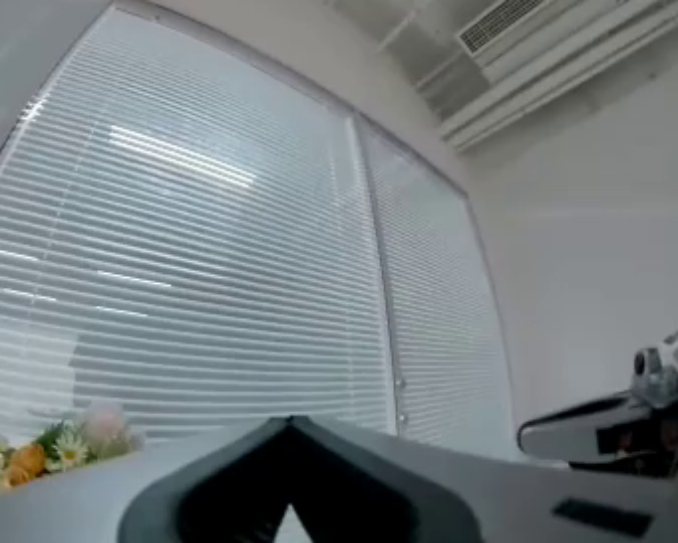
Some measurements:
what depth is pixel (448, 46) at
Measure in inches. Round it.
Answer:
69 inches
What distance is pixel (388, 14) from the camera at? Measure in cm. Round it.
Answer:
160 centimeters
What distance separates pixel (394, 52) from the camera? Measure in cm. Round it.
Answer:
180 centimeters
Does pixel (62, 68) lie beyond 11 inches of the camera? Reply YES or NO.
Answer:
YES
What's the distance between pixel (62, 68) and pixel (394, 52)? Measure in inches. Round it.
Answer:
78 inches
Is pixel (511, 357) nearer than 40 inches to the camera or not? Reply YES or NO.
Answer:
NO
